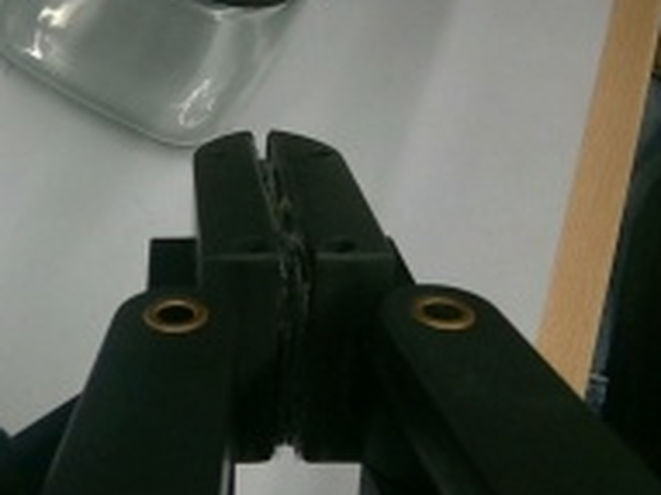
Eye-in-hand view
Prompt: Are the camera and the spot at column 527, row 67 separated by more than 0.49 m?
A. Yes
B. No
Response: B. No

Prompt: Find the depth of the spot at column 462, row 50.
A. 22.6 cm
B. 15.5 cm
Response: A. 22.6 cm

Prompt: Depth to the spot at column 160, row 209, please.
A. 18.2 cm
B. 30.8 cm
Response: A. 18.2 cm

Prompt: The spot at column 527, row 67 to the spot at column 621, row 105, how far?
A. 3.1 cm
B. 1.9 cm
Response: A. 3.1 cm

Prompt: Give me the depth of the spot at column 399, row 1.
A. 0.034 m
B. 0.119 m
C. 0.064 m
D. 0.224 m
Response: D. 0.224 m

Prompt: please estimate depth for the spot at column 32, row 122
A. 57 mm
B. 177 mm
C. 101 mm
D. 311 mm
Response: B. 177 mm

